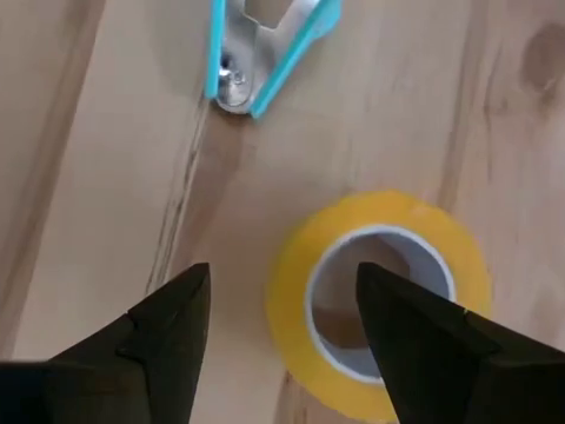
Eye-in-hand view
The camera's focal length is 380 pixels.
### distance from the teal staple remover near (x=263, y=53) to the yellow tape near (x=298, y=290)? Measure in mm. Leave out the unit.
80

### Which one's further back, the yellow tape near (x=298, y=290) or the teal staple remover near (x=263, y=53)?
teal staple remover

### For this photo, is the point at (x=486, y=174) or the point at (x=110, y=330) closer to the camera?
point at (x=110, y=330)

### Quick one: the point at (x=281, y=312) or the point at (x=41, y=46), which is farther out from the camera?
point at (x=41, y=46)

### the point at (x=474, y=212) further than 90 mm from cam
Yes

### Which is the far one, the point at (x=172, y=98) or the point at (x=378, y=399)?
point at (x=172, y=98)

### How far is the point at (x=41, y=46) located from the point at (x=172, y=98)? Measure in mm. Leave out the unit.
49

